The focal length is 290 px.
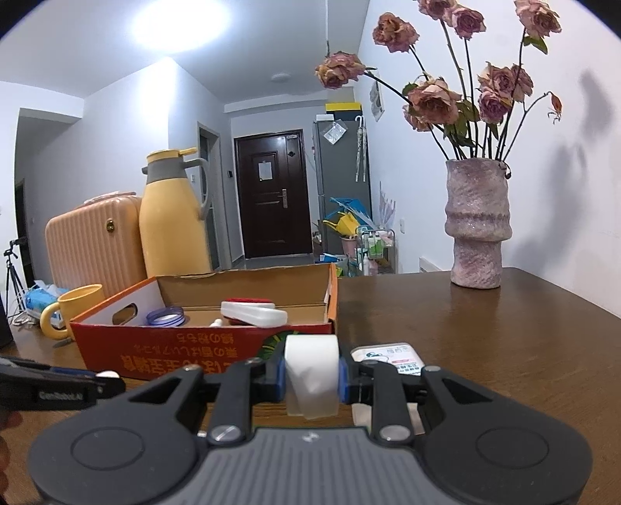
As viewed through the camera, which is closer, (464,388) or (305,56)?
(464,388)

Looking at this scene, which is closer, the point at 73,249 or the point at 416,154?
the point at 73,249

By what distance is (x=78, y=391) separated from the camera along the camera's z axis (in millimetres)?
124

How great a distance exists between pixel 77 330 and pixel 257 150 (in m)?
4.840

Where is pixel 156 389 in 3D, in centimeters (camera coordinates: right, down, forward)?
(-4.7, 3.3, 7.4)

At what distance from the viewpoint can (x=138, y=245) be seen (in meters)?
0.528

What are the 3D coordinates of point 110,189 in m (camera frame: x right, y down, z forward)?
(-2.243, -1.019, 2.528)

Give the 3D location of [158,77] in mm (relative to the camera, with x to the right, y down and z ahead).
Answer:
(-1647, -2185, 2199)

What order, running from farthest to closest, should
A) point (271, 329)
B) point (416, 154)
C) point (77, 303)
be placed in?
point (416, 154), point (77, 303), point (271, 329)

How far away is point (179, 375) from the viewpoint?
8.2 centimetres

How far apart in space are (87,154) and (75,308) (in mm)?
3429

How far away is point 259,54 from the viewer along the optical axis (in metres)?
2.558

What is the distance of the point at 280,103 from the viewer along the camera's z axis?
159.03 inches

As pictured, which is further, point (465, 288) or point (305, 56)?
point (305, 56)

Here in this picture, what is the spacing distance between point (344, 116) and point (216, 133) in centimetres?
204.4

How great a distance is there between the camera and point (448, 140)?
970 millimetres

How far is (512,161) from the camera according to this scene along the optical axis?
22.52 inches

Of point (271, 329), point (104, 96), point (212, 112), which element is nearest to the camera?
point (271, 329)

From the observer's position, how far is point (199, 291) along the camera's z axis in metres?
0.487

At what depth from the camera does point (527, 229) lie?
56.1cm

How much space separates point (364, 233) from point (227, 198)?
2.954 metres

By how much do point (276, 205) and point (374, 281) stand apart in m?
4.363

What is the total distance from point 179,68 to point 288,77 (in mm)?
1576
